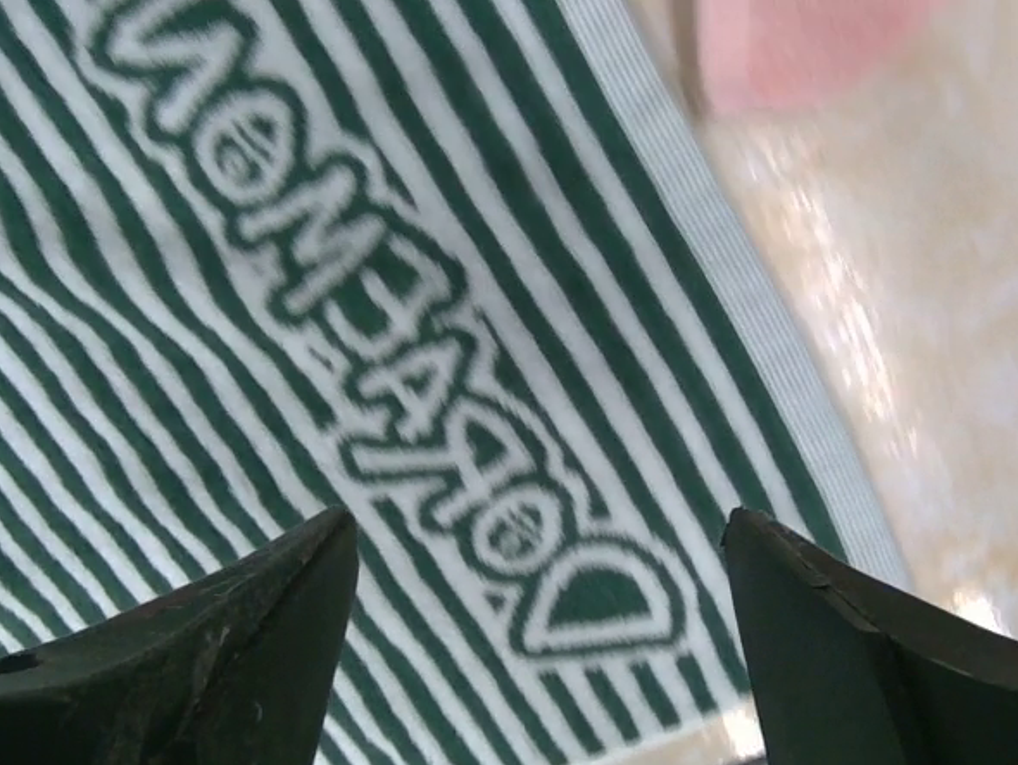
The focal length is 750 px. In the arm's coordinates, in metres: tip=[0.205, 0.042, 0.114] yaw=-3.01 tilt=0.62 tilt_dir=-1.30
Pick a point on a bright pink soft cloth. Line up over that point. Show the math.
Bright pink soft cloth: pixel (787, 49)
Going straight down, the gripper lands at: (582, 403)
Offset right in the image ≈ 0.054 m
Offset up in the image ≈ 0.104 m
Image right, in the arm's axes = (cos(yaw), sin(yaw)) = (cos(-3.01), sin(-3.01)) = (-0.991, -0.131)
Image up, in the arm's axes = (-sin(yaw), cos(yaw)) = (0.131, -0.991)
Move = offset right × image right + offset up × image up = 0.054 × (-0.991, -0.131) + 0.104 × (0.131, -0.991) = (-0.040, -0.110) m
Target = tip + move = (0.205, 0.042) + (-0.040, -0.110) = (0.165, -0.068) m
Distance to move = √((-0.040)² + (-0.110)²) = 0.117 m
Already lined up (within 0.02 m)? 0.117 ≥ 0.02, so no
